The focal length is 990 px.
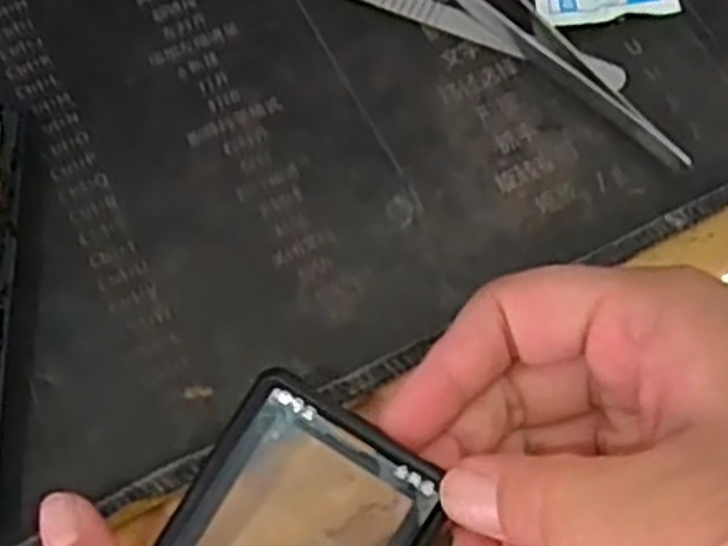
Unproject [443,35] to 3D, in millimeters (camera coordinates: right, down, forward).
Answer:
(25, -76, 312)

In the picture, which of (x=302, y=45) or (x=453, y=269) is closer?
(x=453, y=269)

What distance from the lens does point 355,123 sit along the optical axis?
0.990 ft

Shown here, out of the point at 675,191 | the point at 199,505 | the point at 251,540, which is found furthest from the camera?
the point at 675,191

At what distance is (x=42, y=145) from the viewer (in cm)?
30.1

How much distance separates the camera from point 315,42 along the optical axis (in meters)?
0.313

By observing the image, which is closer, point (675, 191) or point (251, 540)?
point (251, 540)

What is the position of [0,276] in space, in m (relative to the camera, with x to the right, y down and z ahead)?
(-0.097, 0.001, 0.276)

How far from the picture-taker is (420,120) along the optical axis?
11.86 inches

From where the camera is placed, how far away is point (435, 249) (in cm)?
28.4

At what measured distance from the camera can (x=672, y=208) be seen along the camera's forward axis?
28.6cm

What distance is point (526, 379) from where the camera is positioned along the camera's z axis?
0.813ft

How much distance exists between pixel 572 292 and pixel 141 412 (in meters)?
0.122

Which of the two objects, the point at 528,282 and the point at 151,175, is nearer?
the point at 528,282

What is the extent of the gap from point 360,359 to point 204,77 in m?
0.103

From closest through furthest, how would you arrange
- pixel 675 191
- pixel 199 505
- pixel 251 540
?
pixel 199 505, pixel 251 540, pixel 675 191

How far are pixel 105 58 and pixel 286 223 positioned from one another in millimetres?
81

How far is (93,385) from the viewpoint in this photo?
0.277m

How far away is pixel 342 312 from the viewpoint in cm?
27.9

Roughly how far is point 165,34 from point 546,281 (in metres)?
0.153

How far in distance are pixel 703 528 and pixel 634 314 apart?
0.048 metres

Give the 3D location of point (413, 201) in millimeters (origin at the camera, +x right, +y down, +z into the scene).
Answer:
(15, -21, 290)

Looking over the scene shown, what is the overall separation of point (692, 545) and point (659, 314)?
0.161 feet
